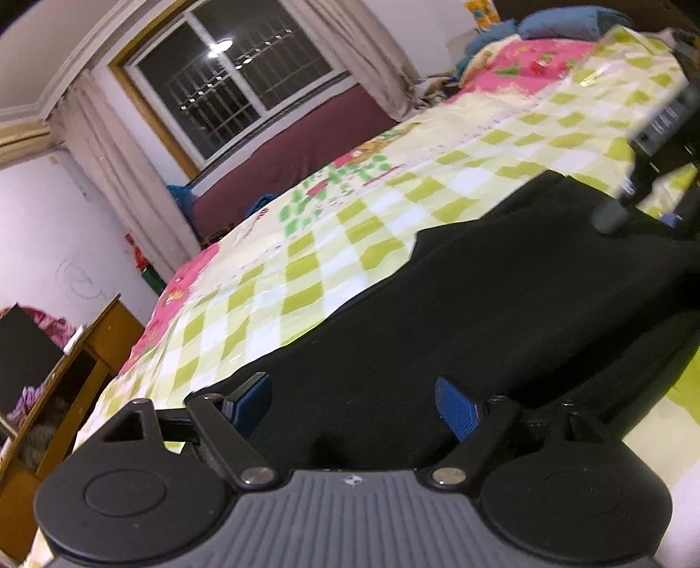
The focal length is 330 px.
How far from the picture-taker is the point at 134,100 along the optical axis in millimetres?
1790

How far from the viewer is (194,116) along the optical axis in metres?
2.127

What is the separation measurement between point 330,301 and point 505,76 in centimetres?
88.7

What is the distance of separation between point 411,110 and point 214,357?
2.066 m

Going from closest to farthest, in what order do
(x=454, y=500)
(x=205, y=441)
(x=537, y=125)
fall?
(x=454, y=500) < (x=205, y=441) < (x=537, y=125)

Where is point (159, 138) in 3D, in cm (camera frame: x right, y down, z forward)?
(-150.2, -126.7, 200.0)

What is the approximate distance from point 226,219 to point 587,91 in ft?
7.496

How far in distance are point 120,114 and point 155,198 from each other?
86.0 centimetres

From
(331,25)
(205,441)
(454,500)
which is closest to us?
(454,500)

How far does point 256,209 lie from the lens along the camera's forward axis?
1.885m

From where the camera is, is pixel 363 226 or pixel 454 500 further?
pixel 363 226

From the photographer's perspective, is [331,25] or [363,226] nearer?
[363,226]

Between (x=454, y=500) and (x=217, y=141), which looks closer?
(x=454, y=500)

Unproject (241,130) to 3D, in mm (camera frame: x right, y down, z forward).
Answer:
(-872, -1348, 2246)

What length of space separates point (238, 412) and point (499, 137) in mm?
631

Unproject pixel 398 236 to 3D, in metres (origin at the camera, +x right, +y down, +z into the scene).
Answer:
(0.058, -0.079, 0.399)

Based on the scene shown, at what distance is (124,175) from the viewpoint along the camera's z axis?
192.4 centimetres

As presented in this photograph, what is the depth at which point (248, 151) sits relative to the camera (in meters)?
2.153

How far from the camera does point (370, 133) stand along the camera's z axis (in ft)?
6.544

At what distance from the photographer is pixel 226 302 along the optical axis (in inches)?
21.17

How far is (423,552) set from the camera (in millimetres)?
39

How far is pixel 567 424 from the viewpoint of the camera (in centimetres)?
7.5

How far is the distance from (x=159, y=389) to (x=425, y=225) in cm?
46.8
